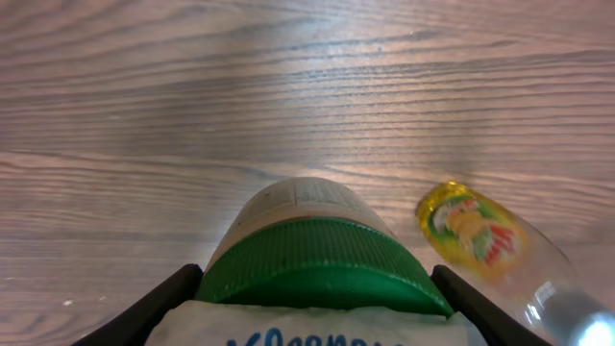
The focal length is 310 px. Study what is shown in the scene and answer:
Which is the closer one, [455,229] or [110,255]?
[455,229]

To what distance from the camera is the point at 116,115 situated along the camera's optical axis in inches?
9.74

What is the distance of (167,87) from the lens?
24.5 centimetres

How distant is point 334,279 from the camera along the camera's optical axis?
0.213ft

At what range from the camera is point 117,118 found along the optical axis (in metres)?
0.25

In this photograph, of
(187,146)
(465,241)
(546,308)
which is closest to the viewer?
(546,308)

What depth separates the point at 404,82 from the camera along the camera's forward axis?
26.5 centimetres

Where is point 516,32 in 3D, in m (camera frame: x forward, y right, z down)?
(0.262, 0.176, -0.120)

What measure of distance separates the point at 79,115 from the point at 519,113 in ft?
1.24

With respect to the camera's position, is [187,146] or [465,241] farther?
[187,146]

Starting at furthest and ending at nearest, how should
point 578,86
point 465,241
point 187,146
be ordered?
1. point 578,86
2. point 187,146
3. point 465,241

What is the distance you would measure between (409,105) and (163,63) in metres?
0.20

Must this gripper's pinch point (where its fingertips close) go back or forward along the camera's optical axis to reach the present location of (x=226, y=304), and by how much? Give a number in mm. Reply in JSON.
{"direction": "back", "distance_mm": 31}

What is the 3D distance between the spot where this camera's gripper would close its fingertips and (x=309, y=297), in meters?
0.03

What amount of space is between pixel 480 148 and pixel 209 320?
301 mm

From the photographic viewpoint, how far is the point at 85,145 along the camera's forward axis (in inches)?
9.92

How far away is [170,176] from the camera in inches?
10.57

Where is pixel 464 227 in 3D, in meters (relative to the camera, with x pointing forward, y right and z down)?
(0.244, 0.122, 0.042)

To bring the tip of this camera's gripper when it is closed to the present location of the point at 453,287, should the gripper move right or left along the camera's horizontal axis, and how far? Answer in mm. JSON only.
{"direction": "right", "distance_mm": 35}

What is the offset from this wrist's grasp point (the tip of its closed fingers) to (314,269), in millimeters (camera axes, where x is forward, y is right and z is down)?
(-31, 2, -14)

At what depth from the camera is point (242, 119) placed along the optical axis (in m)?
0.26

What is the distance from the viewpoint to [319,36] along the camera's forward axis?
24.6cm

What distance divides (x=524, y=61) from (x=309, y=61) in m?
0.19

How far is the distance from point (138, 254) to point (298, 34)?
9.51 inches

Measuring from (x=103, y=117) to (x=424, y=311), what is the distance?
0.887 ft

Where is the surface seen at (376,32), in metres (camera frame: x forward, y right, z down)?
(0.250, 0.054, -0.114)
